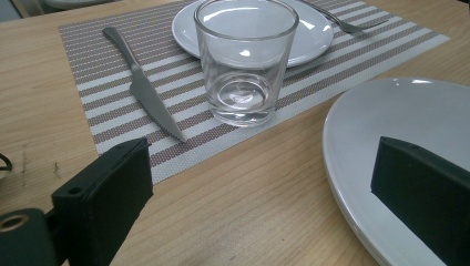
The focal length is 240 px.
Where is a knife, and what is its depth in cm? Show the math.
Location: (142, 90)
Opposite edges: (131, 92), (149, 81)
Span in the image = sqrt((149 - 131)^2 + (92 - 81)^2) = 21 px
True span: about 2.1 cm
Distance from the camera = focal length * true span / span in the image = 240 * 2.1 / 21 = 24.0 cm
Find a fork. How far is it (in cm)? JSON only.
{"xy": [348, 28], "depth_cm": 33.7}
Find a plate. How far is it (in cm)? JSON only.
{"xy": [414, 110], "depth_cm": 21.9}
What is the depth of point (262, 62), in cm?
16.2
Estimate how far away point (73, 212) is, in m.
0.056
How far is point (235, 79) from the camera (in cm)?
17.3
